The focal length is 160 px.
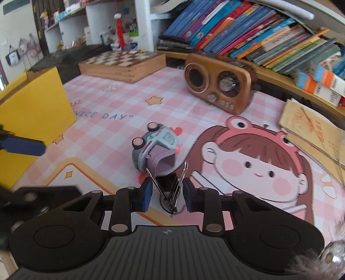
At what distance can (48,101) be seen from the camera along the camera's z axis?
8.31 inches

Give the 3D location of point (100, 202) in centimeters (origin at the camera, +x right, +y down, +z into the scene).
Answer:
(-3.6, 3.2, 7.8)

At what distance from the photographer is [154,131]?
0.605ft

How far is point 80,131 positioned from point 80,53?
0.507 metres

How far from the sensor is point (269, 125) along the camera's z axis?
244mm

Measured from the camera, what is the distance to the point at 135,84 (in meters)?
0.372

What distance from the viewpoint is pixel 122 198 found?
8.2 cm

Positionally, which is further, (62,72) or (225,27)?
(62,72)

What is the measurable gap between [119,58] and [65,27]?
828mm

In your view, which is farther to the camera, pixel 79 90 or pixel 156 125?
pixel 79 90

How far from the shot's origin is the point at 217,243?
0.047 m

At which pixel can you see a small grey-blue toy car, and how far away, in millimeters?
[155,146], 173 millimeters

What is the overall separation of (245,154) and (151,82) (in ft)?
0.904

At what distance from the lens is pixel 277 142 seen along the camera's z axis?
21.5 cm

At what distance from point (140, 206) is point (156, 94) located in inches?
10.61

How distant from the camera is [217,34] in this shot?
1.223ft

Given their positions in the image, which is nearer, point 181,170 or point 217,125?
point 181,170

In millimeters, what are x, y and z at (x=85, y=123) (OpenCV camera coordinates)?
(-151, -38, 274)

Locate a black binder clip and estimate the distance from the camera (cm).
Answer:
(169,190), 16.5 cm
